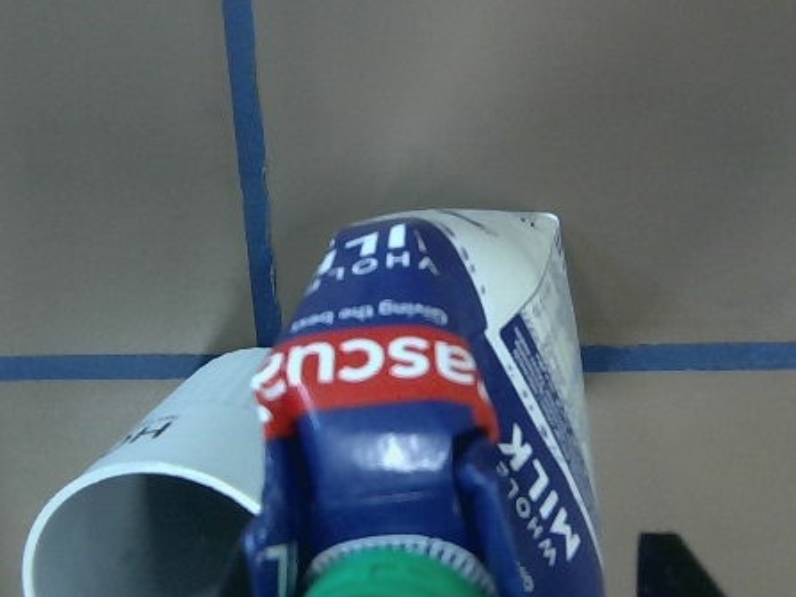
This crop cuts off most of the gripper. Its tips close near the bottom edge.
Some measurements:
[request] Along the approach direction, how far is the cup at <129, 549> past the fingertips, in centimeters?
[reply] 10.1
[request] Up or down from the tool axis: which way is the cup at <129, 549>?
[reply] down
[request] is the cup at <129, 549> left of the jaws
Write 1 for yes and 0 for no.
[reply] 1
